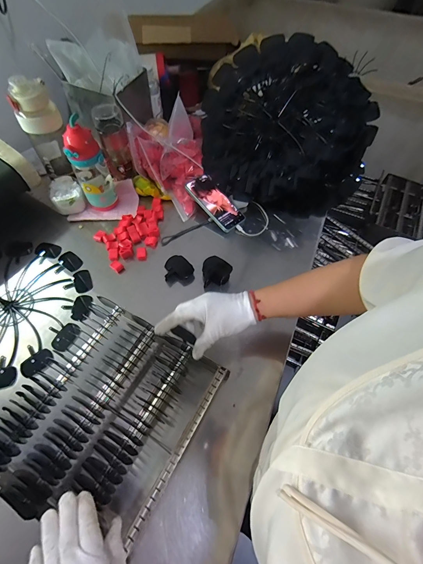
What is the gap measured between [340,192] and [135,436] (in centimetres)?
76.2

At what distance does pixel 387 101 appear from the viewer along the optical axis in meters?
1.06

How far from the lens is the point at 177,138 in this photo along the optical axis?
75.7 cm

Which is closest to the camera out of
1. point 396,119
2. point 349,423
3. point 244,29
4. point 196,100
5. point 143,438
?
point 349,423

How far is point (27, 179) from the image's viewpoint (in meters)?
0.65

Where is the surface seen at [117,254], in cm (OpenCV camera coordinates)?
(-22.0, -6.4, 65.9)

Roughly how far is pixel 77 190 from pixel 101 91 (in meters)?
0.23

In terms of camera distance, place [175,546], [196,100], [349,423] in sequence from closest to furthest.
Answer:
[349,423] → [175,546] → [196,100]

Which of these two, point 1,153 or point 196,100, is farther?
point 196,100

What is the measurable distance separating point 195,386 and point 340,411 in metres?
0.40

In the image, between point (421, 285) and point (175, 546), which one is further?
point (175, 546)

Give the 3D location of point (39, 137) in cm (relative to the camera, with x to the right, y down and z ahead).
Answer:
(-39.6, -33.2, 65.0)

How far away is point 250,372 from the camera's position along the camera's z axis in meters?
0.68

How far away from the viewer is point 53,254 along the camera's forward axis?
76.0 cm

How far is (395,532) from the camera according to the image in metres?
0.18

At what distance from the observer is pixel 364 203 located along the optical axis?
117.4 centimetres

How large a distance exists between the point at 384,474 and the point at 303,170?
63.5 centimetres

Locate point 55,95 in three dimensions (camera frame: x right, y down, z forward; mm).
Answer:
(-446, -534, 808)

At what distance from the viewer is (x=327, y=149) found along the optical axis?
0.66 metres

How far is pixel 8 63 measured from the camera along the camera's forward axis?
734 millimetres

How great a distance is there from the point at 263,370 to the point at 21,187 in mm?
734

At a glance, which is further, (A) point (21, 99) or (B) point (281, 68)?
(B) point (281, 68)

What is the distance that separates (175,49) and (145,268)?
0.70 metres
